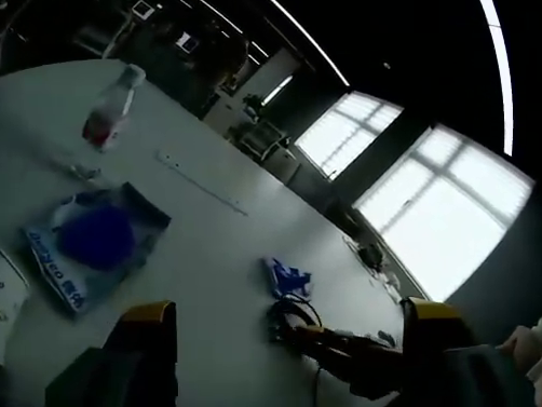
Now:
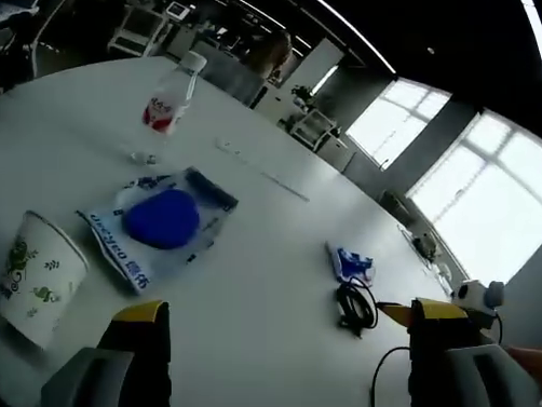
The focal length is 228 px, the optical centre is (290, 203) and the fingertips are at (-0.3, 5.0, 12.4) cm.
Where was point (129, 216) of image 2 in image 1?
[65, 234]
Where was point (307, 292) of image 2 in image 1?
[241, 308]
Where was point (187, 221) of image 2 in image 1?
[121, 239]
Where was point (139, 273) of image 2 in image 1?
[75, 292]
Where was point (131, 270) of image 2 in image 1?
[67, 289]
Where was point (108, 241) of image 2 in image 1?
[46, 260]
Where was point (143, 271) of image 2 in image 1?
[78, 290]
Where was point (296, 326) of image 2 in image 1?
[229, 343]
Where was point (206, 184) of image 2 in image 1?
[141, 200]
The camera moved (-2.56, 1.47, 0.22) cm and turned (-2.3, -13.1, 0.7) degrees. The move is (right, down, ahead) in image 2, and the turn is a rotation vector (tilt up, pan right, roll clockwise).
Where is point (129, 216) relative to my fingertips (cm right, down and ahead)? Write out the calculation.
In image 1: (65, 234)
Lens distortion: too large to triangulate
Estimated depth ≈ 20.3 cm
Right of the camera ≈ -17.6 cm
Down from the camera ≈ 1.5 cm
From the fingertips = (right, down, depth) - fingertips = (-17.6, 1.5, 20.3) - (-0.3, 5.0, 12.4) = (-17.3, -3.5, 7.9) cm
If I closed now, would that point be between the fingertips? no
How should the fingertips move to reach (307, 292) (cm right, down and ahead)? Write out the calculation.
In image 1: (241, 308)
Lens distortion: too large to triangulate
Estimated depth ≈ 33.8 cm
Right of the camera ≈ 2.6 cm
Down from the camera ≈ 13.9 cm
From the fingertips = (right, down, depth) - fingertips = (2.6, 13.9, 33.8) - (-0.3, 5.0, 12.4) = (2.9, 8.9, 21.4) cm
If I closed now, would that point be between the fingertips? no
